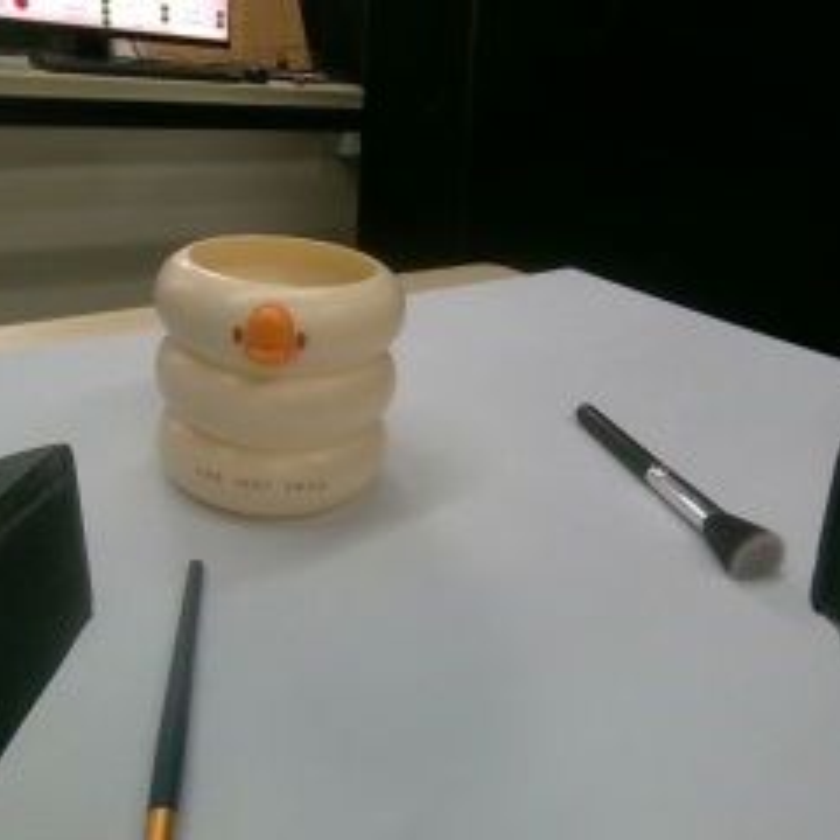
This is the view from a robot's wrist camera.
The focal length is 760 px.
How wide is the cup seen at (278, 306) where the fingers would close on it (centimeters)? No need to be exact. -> Approximately 10 centimeters.
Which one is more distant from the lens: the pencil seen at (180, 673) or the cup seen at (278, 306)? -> The cup.
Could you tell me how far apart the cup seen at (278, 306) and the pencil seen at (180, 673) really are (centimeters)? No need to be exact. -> Approximately 13 centimeters.
